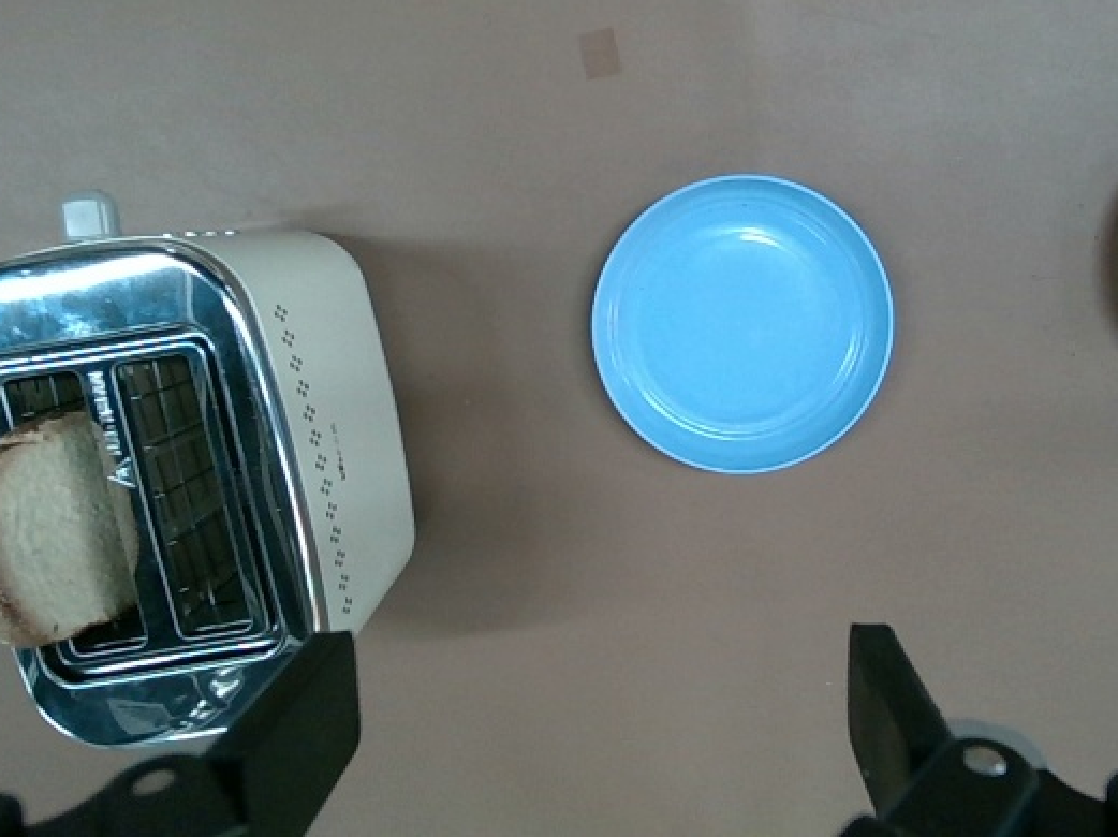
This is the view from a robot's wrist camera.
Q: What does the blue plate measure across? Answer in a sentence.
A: The real-world width of the blue plate is close to 19.7 cm.
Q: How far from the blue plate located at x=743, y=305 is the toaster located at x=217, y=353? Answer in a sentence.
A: The 3D distance between the toaster located at x=217, y=353 and the blue plate located at x=743, y=305 comes to 31.6 cm.
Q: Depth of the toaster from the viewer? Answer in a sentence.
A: The estimated depth of the toaster from the camera is 38.3 cm.
